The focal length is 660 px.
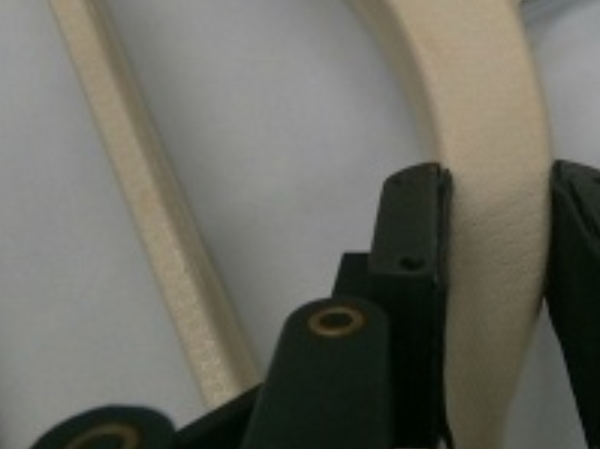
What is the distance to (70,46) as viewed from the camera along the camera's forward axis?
0.353 feet

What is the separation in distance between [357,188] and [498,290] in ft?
0.12

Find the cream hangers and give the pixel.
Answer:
[453,16]

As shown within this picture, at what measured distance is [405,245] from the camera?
0.248ft

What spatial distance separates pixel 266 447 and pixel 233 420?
0.01m

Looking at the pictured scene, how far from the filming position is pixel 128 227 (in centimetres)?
13.0

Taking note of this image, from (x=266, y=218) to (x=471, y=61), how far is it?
0.05 metres

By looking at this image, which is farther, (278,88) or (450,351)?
(278,88)

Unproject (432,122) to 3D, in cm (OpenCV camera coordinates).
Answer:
(1.9, -1.5, 9.2)

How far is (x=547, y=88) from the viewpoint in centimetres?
11.7

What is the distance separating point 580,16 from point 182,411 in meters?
0.10

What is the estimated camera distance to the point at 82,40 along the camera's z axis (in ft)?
0.35

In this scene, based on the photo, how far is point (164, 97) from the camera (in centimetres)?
13.2

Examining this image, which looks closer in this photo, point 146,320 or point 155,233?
point 155,233

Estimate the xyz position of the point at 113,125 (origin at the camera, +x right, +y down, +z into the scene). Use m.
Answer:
(-0.027, -0.015, 0.104)

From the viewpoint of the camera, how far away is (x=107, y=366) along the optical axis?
0.13m

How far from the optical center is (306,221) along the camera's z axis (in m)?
0.12

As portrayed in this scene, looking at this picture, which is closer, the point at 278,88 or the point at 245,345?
the point at 245,345
